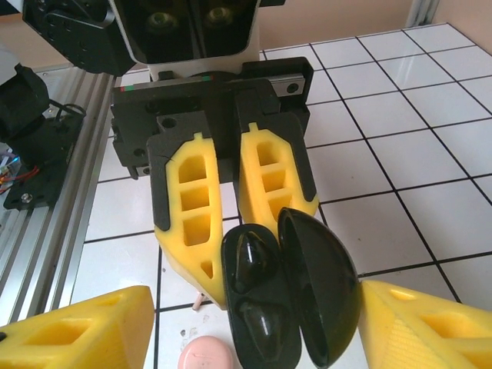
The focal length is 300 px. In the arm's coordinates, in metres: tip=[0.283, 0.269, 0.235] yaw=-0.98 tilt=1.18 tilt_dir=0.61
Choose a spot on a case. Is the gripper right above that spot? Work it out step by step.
Case: at (257, 350)
Going straight down, the gripper lands at: (252, 299)
Offset right in the image ≈ 0.001 m
Offset up in the image ≈ -0.014 m
Image right, in the arm's axes = (cos(yaw), sin(yaw)) = (cos(-0.98), sin(-0.98)) = (0.557, -0.830)
Image up, in the arm's axes = (-sin(yaw), cos(yaw)) = (0.830, 0.557)
Move = offset right × image right + offset up × image up = 0.001 × (0.557, -0.830) + (-0.014) × (0.830, 0.557) = (-0.011, -0.009) m
New position = tip + move = (0.283, 0.269) + (-0.011, -0.009) = (0.272, 0.260) m
Distance to move = √((-0.011)² + (-0.009)²) = 0.014 m
Lined up (within 0.02 m)? 0.014 < 0.02, so yes
